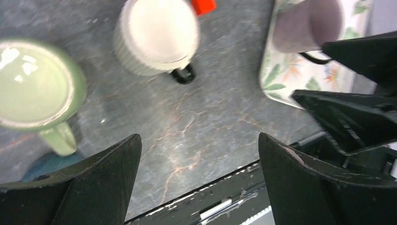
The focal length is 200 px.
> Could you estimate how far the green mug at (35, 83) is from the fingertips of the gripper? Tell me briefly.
14.9cm in a straight line.
